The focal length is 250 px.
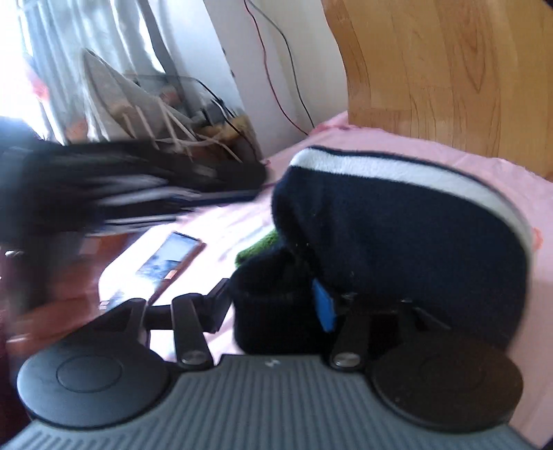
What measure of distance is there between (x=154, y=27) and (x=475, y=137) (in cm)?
96.5

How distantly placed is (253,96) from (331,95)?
0.670 feet

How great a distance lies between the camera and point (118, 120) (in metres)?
0.521

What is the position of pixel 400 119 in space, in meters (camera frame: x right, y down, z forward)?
(0.239, -0.192, 0.380)

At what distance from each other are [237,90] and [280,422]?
65.1 cm

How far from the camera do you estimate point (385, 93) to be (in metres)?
0.375

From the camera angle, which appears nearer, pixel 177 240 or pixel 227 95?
pixel 177 240

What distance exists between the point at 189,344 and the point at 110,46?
181.4cm

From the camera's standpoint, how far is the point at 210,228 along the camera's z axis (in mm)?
441

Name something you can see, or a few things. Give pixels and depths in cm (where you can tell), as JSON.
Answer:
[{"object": "small navy knitted garment", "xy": [397, 239]}, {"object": "pink bedsheet", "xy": [501, 180]}, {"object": "phone", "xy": [173, 260], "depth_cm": 39.6}]

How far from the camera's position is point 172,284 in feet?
1.152

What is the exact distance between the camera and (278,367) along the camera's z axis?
55mm

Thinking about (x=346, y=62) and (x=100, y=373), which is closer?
(x=100, y=373)

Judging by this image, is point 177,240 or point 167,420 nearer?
point 167,420

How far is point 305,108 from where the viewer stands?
1.933ft

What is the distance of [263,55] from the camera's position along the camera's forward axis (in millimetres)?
553

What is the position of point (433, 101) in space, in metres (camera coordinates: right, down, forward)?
(0.264, -0.198, 0.300)

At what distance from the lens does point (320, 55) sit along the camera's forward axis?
440mm
